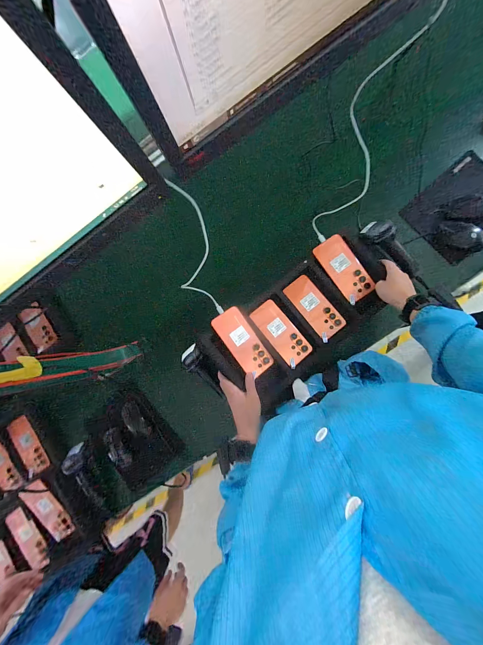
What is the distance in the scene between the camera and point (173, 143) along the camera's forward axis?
227 millimetres

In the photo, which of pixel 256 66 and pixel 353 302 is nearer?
pixel 256 66

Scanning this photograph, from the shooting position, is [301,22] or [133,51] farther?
[301,22]

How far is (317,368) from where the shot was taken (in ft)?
1.947

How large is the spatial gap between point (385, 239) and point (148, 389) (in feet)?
2.378

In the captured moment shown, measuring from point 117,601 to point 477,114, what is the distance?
4.860 ft

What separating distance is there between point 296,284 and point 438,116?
51.7 cm

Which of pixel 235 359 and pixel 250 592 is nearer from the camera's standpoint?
pixel 250 592

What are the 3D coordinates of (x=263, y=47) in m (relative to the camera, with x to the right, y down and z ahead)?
(0.018, -0.224, 0.200)

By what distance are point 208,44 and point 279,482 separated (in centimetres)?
40.8

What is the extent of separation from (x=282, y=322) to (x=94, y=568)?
0.872 meters

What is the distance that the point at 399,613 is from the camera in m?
0.140

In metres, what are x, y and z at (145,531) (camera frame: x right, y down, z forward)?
(-0.318, 0.694, 0.807)

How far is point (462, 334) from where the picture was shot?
37.5cm

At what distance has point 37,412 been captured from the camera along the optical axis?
70.7cm

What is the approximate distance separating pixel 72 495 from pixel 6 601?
235 mm

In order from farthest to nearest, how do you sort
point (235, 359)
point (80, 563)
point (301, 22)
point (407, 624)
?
point (80, 563)
point (235, 359)
point (301, 22)
point (407, 624)

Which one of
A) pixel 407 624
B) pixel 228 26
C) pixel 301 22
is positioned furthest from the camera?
pixel 301 22

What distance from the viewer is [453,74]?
0.537 meters

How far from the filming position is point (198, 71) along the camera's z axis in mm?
186

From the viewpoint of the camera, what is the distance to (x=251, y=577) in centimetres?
22.2

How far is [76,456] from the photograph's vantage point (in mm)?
660

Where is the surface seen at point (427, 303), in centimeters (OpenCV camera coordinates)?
(34.8, -3.4, 45.5)
